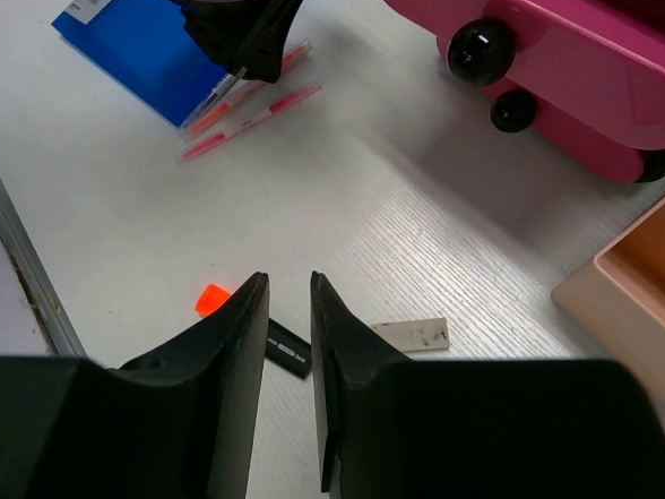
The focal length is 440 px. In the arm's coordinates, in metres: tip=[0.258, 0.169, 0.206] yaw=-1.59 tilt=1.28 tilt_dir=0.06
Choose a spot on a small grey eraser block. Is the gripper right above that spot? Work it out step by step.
Small grey eraser block: at (414, 335)
Where the gripper would land: (361, 352)
Offset right in the image ≈ 0.039 m
Offset up in the image ≈ 0.010 m
Image right, in the arm's axes = (cos(yaw), sin(yaw)) = (cos(-1.59), sin(-1.59)) = (-0.019, -1.000)
Image up, in the arm's axes = (-sin(yaw), cos(yaw)) = (1.000, -0.019)
Move = offset right × image right + offset up × image up = 0.039 × (-0.019, -1.000) + 0.010 × (1.000, -0.019) = (0.009, -0.039) m
Target = tip + move = (0.258, 0.169) + (0.009, -0.039) = (0.267, 0.130) m
Distance to move = √(0.009² + (-0.039)²) = 0.040 m
Lined up (within 0.02 m)? 0.040 ≥ 0.02, so no
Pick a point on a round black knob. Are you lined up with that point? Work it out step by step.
Round black knob: at (482, 49)
Where the gripper would land: (361, 352)
Offset right in the image ≈ 0.080 m
Offset up in the image ≈ 0.113 m
Image right, in the arm's axes = (cos(yaw), sin(yaw)) = (cos(-1.59), sin(-1.59)) = (-0.019, -1.000)
Image up, in the arm's axes = (-sin(yaw), cos(yaw)) = (1.000, -0.019)
Move = offset right × image right + offset up × image up = 0.080 × (-0.019, -1.000) + 0.113 × (1.000, -0.019) = (0.111, -0.082) m
Target = tip + move = (0.258, 0.169) + (0.111, -0.082) = (0.369, 0.087) m
Distance to move = √(0.111² + (-0.082)²) = 0.138 m
Lined up (within 0.02 m)? 0.138 ≥ 0.02, so no
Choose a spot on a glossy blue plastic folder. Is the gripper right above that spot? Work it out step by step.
Glossy blue plastic folder: at (138, 40)
Where the gripper would land: (361, 352)
Offset right in the image ≈ -0.223 m
Offset up in the image ≈ 0.326 m
Image right, in the arm's axes = (cos(yaw), sin(yaw)) = (cos(-1.59), sin(-1.59)) = (-0.019, -1.000)
Image up, in the arm's axes = (-sin(yaw), cos(yaw)) = (1.000, -0.019)
Move = offset right × image right + offset up × image up = -0.223 × (-0.019, -1.000) + 0.326 × (1.000, -0.019) = (0.330, 0.217) m
Target = tip + move = (0.258, 0.169) + (0.330, 0.217) = (0.588, 0.386) m
Distance to move = √(0.330² + 0.217²) = 0.395 m
Lined up (within 0.02 m)? 0.395 ≥ 0.02, so no
